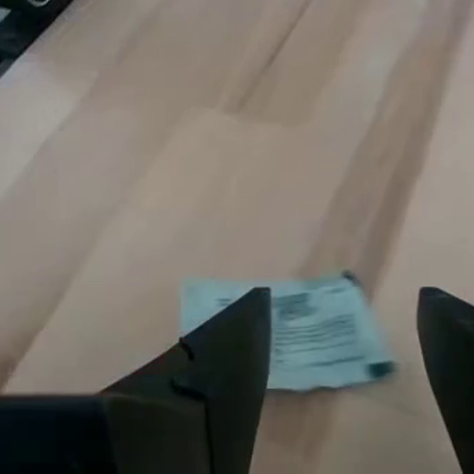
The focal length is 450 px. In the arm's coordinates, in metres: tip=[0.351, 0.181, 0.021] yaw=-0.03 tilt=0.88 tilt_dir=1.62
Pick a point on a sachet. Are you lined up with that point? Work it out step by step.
Sachet: pixel (287, 335)
Going straight down, the gripper lands at: (345, 333)
Error right in the image ≈ -0.017 m
Error up in the image ≈ -0.001 m
Image right, in the arm's axes = (cos(yaw), sin(yaw)) = (cos(-0.03), sin(-0.03)) = (1.000, -0.030)
Image up, in the arm's axes = (-sin(yaw), cos(yaw)) = (0.030, 1.000)
Move = error right * image right + error up * image up = -0.017 * (1.000, -0.030) + (-0.001) * (0.030, 1.000) = (-0.017, 0.000) m
Goal = tip + move = (0.351, 0.181) + (-0.017, 0.000) = (0.334, 0.181) m
Distance to move = sqrt((-0.017)^2 + 0.000^2) = 0.017 m
Lined up (within 0.02 m)? 0.017 < 0.02, so yes
